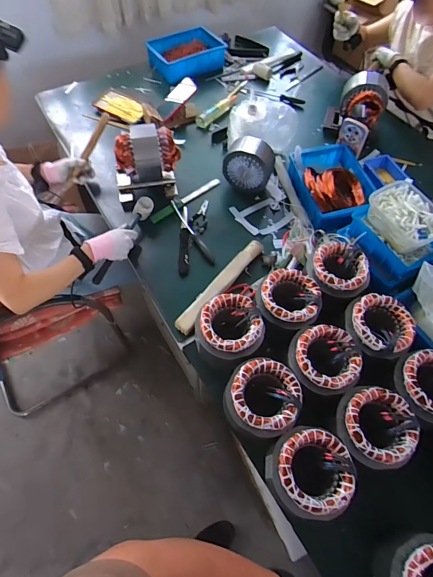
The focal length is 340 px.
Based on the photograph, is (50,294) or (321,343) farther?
(50,294)

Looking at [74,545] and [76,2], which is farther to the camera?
[76,2]

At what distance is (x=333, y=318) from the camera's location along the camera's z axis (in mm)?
791

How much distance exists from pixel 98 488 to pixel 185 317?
990mm

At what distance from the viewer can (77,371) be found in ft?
5.149

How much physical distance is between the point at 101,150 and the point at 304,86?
941 mm

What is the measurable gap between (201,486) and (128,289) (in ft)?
3.065

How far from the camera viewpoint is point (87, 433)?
1426 mm

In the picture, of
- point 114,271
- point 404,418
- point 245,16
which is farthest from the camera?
point 245,16

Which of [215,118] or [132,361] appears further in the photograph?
[132,361]

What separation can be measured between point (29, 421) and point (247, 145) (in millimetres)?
1439

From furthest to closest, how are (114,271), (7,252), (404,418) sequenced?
1. (114,271)
2. (7,252)
3. (404,418)

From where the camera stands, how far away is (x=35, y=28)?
1.541m

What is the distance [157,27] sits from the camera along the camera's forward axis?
6.097ft

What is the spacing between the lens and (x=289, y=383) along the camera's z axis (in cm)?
67.2

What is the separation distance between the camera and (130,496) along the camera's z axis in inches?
53.85

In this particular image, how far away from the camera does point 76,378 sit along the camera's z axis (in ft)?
5.170

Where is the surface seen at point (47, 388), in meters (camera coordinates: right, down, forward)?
(-0.772, 0.456, 1.537)

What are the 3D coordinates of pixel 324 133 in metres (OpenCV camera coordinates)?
(0.419, -0.603, 1.312)

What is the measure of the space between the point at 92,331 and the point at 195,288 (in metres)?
1.019

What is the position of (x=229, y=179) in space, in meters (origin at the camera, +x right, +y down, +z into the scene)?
(0.042, -0.358, 1.102)

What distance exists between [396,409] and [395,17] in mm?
1645

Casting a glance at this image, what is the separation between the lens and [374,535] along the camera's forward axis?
2.043 ft
